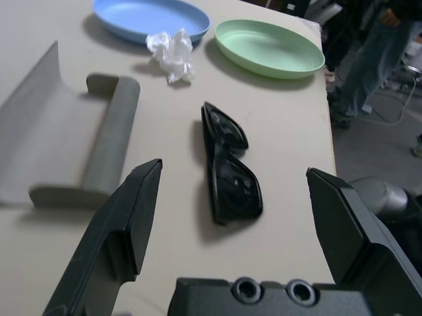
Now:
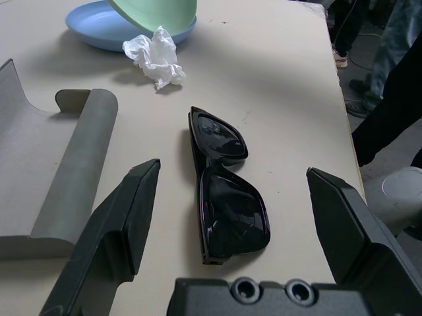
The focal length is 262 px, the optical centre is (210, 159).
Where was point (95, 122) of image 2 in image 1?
[125, 104]
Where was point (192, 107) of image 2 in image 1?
[206, 102]
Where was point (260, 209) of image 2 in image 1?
[256, 189]
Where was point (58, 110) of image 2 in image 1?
[86, 90]
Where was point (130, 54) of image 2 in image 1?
[151, 48]
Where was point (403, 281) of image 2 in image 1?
on the gripper
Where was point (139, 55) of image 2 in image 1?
[158, 50]
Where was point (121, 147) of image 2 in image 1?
[143, 129]
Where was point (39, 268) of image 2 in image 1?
[81, 215]
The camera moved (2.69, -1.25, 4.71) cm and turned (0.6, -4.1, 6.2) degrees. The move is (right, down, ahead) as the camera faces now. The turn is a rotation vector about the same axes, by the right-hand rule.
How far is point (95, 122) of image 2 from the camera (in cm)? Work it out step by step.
Match in image 1: (125, 104)
Lens distortion: small
With the camera's turn undone = (125, 104) rotated by (-0.6, 4.1, -6.2) degrees = (140, 116)
Shift in x = 140 - 95 = 45 px
Pixels from centre = 140 - 210 = -70 px
Depth = (focal length * move right - pixels from centre * move ahead) / shift = (262 * 2.69 - (-70) * 4.71) / 45 = (704.78 - (-329.7)) / 45 = 1034.48 / 45 = 23.0 cm
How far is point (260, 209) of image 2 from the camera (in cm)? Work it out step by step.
Match in image 1: (256, 189)
Lens distortion: small
With the camera's turn undone = (256, 189) rotated by (-0.6, 4.1, -6.2) degrees = (279, 186)
Shift in y = 186 - 209 = -23 px
Pixels from centre = 186 - 159 = 27 px
Depth = (focal length * move down - pixels from centre * move ahead) / shift = (262 * (-1.25) - 27 * 4.71) / (-23) = (-327.5 - 127.17) / (-23) = -454.67 / (-23) = 19.8 cm
